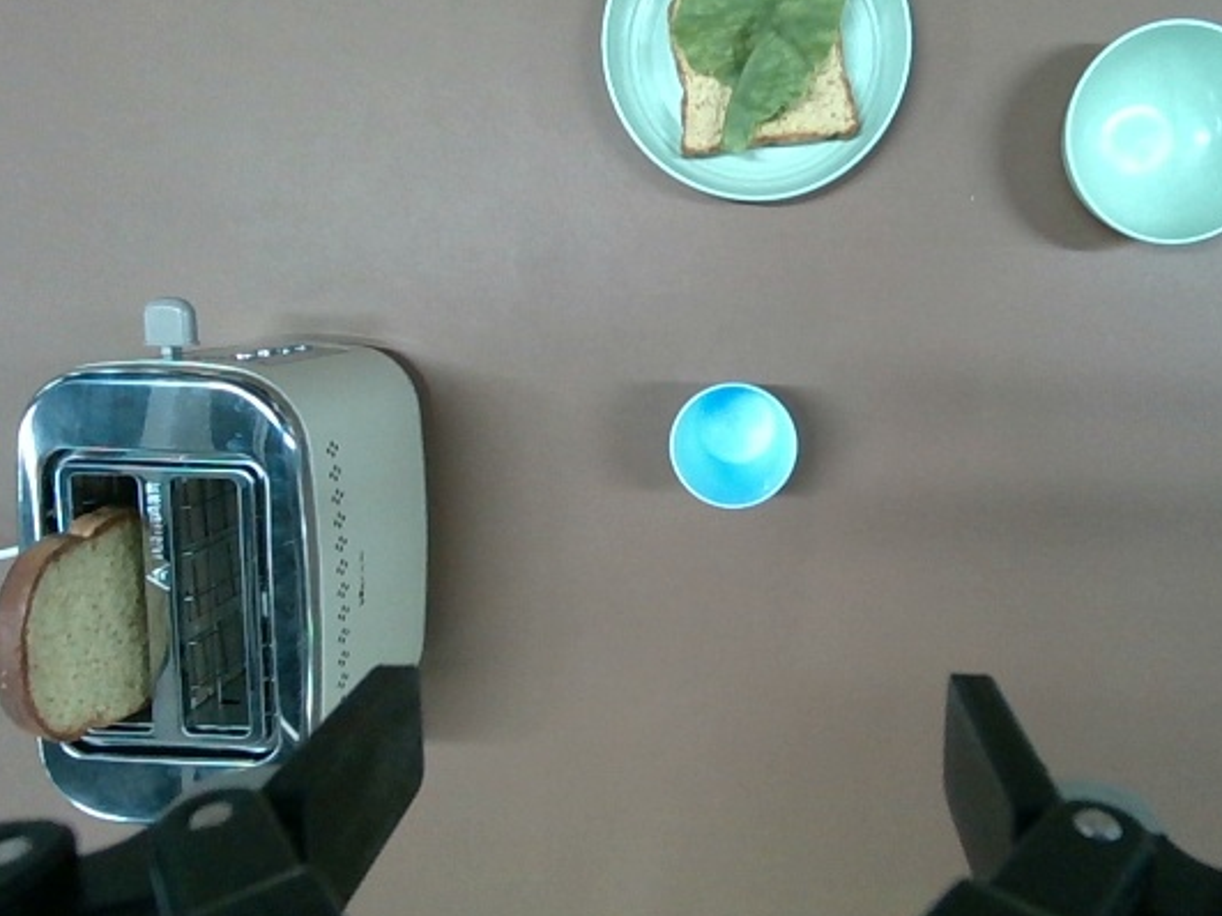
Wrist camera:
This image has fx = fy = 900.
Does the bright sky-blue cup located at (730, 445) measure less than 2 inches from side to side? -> No.
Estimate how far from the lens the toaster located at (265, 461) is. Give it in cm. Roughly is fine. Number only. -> 46
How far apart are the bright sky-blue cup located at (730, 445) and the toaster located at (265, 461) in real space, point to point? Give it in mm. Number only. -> 285
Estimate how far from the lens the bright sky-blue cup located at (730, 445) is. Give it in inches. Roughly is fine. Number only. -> 24
